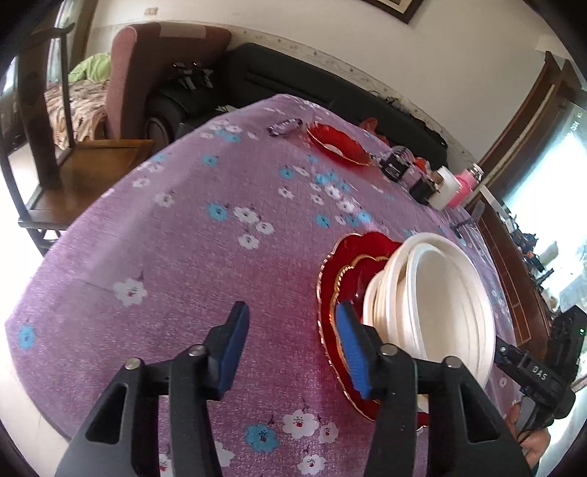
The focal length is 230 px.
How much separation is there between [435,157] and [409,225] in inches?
58.01

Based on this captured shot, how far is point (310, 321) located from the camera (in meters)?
0.19

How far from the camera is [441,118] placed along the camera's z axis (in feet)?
4.41

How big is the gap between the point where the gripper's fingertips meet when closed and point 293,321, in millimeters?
59

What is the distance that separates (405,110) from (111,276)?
6.331 ft

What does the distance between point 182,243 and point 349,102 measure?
5.062 ft

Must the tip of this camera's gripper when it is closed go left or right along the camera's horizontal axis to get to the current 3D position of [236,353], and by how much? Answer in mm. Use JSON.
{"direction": "left", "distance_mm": 23}

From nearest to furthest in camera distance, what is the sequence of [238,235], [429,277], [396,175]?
[429,277] → [238,235] → [396,175]

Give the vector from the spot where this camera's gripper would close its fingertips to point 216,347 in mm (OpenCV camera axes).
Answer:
(-28, 3, -55)

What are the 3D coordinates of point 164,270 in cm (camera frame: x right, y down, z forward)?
(-10.0, 1.8, 15.6)

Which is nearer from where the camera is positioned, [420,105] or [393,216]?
[393,216]

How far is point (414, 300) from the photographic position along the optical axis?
0.11 m

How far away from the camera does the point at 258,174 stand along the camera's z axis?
0.29 m

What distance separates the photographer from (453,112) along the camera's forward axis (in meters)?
1.27

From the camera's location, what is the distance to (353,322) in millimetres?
97

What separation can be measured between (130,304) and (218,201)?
0.452 feet

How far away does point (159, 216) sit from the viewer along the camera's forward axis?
179 millimetres

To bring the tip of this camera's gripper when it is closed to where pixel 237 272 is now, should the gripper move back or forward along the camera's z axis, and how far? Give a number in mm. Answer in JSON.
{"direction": "forward", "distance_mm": 57}

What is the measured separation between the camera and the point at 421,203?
1.657 feet

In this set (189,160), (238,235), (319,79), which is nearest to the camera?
(238,235)

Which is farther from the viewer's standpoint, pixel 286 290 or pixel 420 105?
pixel 420 105

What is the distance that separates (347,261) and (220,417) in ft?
0.52

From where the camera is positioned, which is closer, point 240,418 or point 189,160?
point 240,418

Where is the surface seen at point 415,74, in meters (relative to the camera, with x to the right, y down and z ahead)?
(0.945, -1.334, 1.159)

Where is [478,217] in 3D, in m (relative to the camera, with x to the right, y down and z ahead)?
(0.538, -0.086, 0.484)

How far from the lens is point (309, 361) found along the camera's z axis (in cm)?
16.4

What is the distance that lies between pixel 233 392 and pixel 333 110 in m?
1.57
